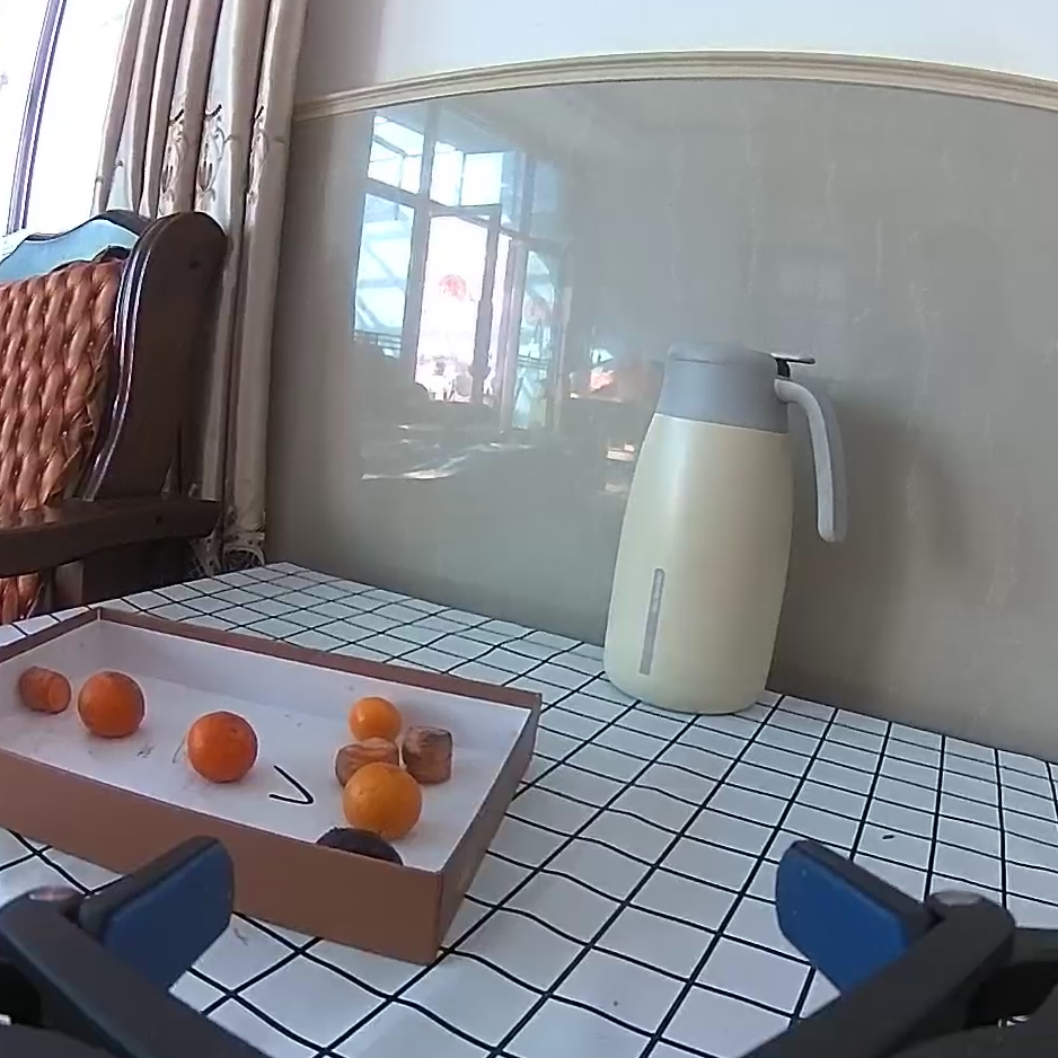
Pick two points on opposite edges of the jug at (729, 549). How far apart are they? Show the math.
True size ≈ 27.2 cm
Opposite edges: (699, 711), (766, 353)
Size in pixels = √((766 - 699)² + (711 - 353)²) = 364 px
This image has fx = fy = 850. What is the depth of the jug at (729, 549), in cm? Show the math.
Distance from the camera = focal length × true size / size in pixels = 850 × 27.2 / 364 = 63.5 cm
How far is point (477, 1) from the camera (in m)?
0.74
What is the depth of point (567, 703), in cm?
63.3
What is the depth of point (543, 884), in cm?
40.0
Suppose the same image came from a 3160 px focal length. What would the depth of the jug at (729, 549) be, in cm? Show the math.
Distance from the camera = focal length × true size / size in pixels = 3160 × 27.2 / 364 = 236.1 cm
